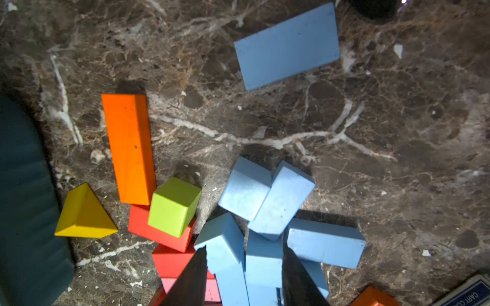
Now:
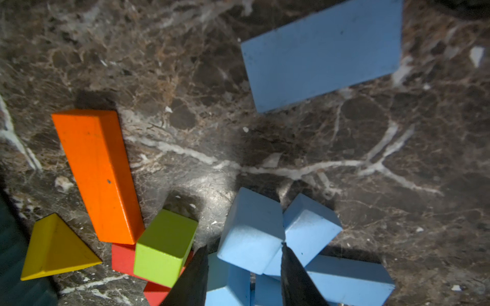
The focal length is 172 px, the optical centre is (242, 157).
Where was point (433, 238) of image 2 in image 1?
[396, 201]
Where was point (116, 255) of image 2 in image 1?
[133, 216]
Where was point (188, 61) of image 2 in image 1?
[199, 58]
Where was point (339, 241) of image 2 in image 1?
[318, 206]
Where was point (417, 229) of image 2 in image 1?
[382, 193]
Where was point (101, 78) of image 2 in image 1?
[138, 71]
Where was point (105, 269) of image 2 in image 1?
[119, 238]
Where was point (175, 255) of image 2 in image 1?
[182, 204]
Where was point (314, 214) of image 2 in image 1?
[292, 171]
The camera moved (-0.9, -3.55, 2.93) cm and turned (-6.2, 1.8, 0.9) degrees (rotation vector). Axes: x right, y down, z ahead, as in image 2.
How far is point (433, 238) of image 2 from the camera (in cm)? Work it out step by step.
In image 1: (396, 201)
Lens distortion: small
Corrected for the turn = (396, 201) rotated by (6.2, -1.8, -0.9) degrees = (384, 178)
Parallax in y = 178 − 238 = -60 px
Pixels from centre = 178 − 157 = 21 px
Depth = (focal length × move down − pixels from centre × move ahead) ÷ parallax = (172 × (-3.55) − 21 × 2.93) ÷ (-60) = (-610.6 − 61.53) ÷ (-60) = -672.13 ÷ (-60) = 11.2 cm
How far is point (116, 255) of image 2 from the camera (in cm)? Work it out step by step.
In image 1: (133, 216)
Lens distortion: small, but non-square pixels can throw off triangulation
Estimated depth ≈ 13.3 cm
